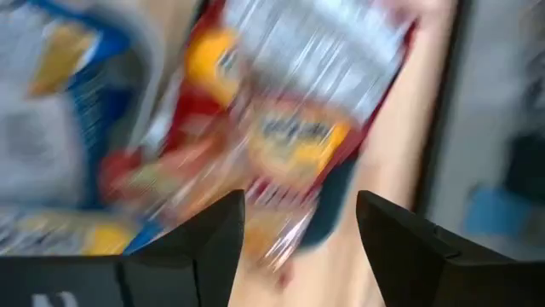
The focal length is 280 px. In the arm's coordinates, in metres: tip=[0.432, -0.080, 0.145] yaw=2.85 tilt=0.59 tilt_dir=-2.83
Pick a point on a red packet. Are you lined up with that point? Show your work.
Red packet: pixel (289, 101)
Going straight down, the gripper lands at: (254, 186)
Gap right in the picture ≈ 0.015 m
Gap up in the picture ≈ 0.044 m
Picture right, in the arm's axes = (cos(yaw), sin(yaw)) = (cos(2.85), sin(2.85)) = (-0.958, 0.287)
Picture up, in the arm's axes = (-sin(yaw), cos(yaw)) = (-0.287, -0.958)
Move = gap right × picture right + gap up × picture up = 0.015 × (-0.958, 0.287) + 0.044 × (-0.287, -0.958) = (-0.027, -0.038) m
New position = tip + move = (0.432, -0.080) + (-0.027, -0.038) = (0.405, -0.118) m
Length of the move = √((-0.027)² + (-0.038)²) = 0.047 m
Lined up (within 0.02 m)? 0.047 ≥ 0.02, so no
